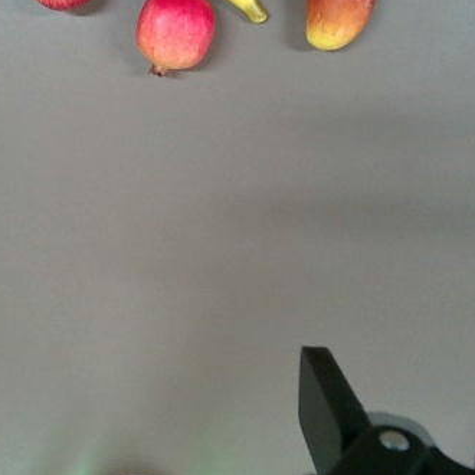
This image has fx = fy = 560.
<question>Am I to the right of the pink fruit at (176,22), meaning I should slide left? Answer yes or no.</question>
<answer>no</answer>
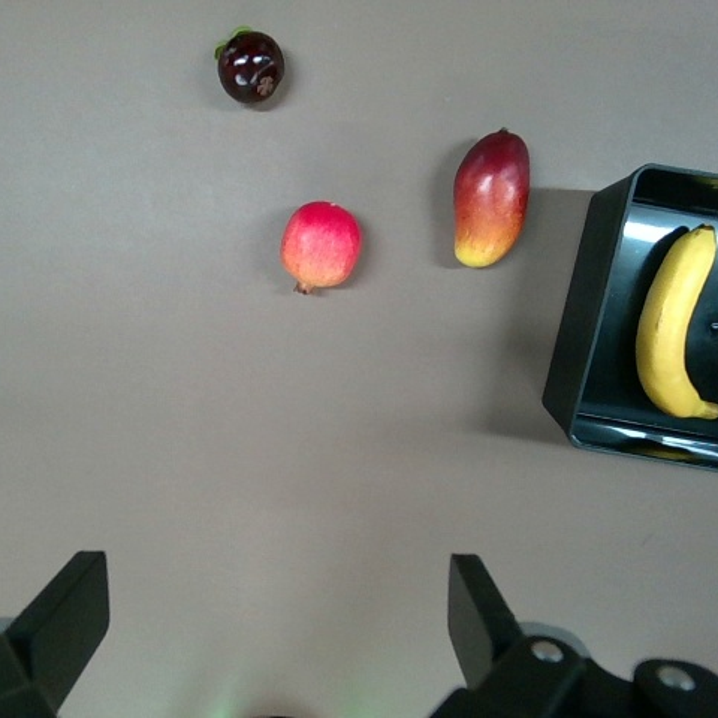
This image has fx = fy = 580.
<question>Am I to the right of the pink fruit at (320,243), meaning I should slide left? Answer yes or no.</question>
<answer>no</answer>
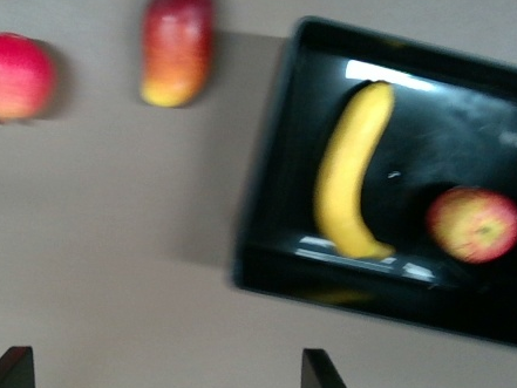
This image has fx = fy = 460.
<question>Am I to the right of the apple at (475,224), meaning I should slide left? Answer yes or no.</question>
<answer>no</answer>
